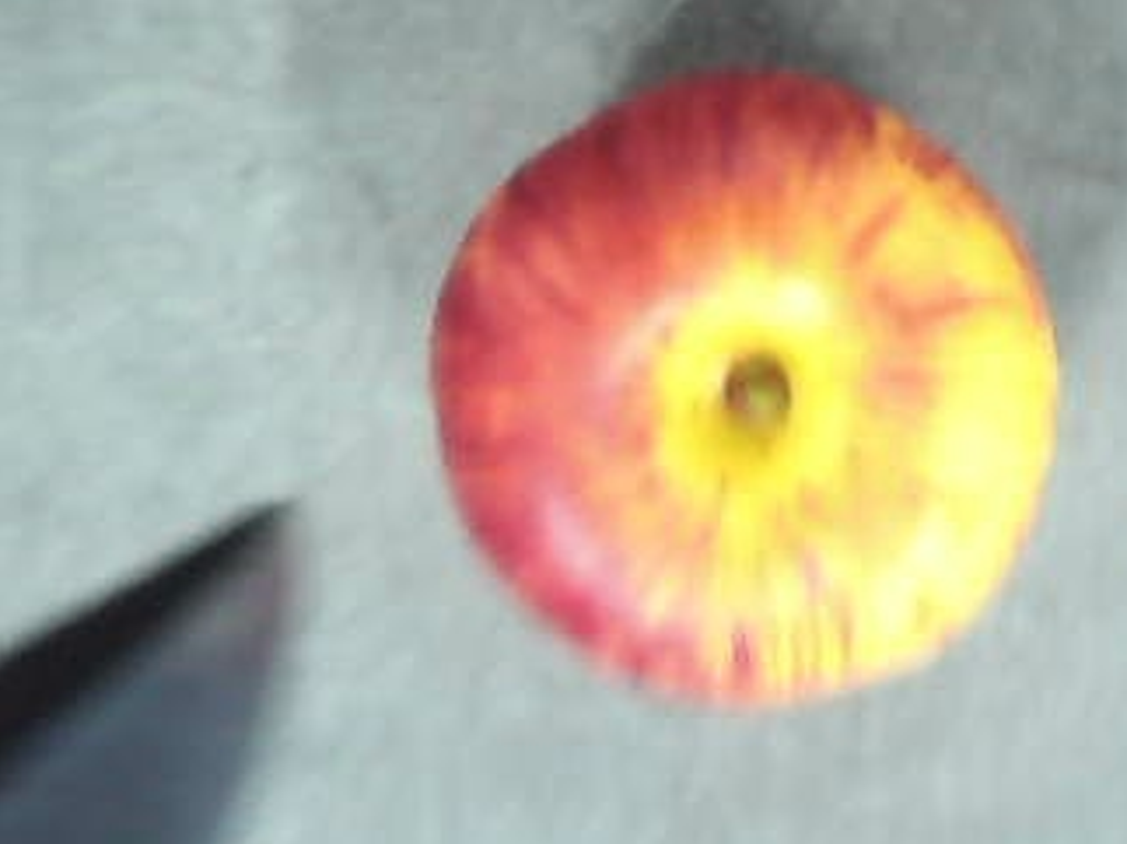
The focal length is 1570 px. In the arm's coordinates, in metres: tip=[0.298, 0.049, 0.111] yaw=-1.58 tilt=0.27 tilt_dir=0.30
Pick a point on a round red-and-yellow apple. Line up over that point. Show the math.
Round red-and-yellow apple: at (747, 344)
Spot straight below the gripper: (776, 430)
Error right in the image: about -0.003 m
Error up in the image: about 0.010 m
Image right, in the arm's axes = (cos(yaw), sin(yaw)) = (cos(-1.58), sin(-1.58)) = (-0.009, -1.000)
Image up, in the arm's axes = (-sin(yaw), cos(yaw)) = (1.000, -0.009)
Move = error right * image right + error up * image up = -0.003 * (-0.009, -1.000) + 0.010 * (1.000, -0.009) = (0.010, 0.003) m
Goal = tip + move = (0.298, 0.049) + (0.010, 0.003) = (0.308, 0.052) m
Distance to move = sqrt(0.010^2 + 0.003^2) = 0.010 m
Lined up already (within 0.02 m)? 0.010 < 0.02, so yes
